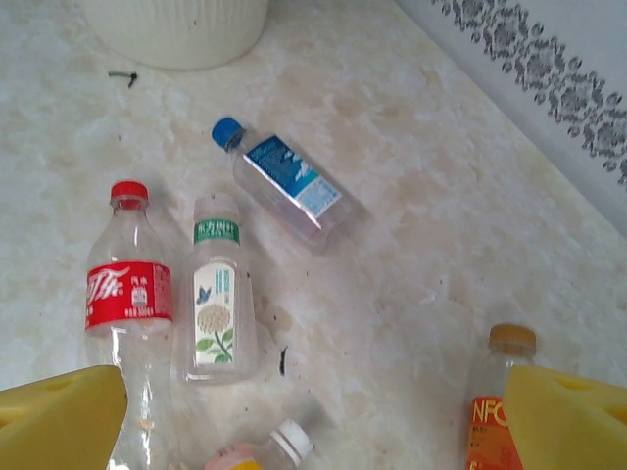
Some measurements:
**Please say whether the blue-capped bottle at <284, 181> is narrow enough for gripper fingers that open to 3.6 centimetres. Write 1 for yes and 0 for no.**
0

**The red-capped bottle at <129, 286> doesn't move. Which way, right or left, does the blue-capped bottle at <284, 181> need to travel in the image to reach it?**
left

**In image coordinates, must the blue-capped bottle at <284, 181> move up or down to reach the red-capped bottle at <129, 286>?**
down

